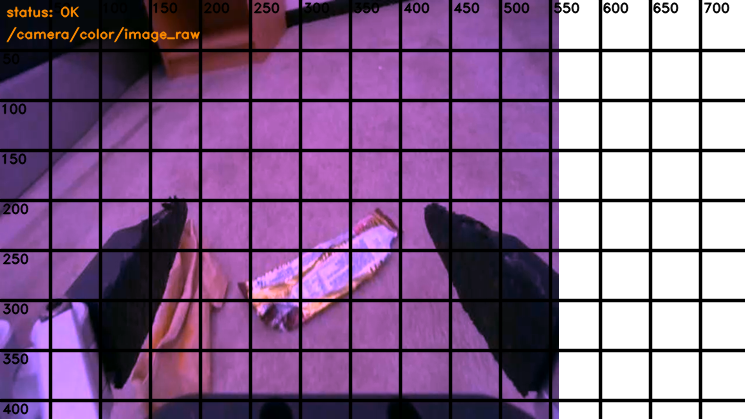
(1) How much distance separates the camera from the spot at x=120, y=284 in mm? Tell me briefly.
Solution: About 80 mm.
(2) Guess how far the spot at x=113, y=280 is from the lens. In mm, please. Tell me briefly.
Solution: About 78 mm from the camera.
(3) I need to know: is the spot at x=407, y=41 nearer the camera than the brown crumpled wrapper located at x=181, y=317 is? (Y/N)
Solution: N
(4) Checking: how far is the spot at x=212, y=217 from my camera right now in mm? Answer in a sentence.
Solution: The spot at x=212, y=217 sits about 487 mm away.
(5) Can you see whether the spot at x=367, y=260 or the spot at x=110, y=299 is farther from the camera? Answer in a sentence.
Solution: The spot at x=367, y=260 is deeper.
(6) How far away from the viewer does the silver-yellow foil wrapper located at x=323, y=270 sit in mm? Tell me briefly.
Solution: 349 mm or so.
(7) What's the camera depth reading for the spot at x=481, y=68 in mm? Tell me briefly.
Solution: Close to 603 mm.
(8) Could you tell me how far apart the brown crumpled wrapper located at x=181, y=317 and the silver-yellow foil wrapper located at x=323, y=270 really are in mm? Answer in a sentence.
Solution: It's about 169 mm.
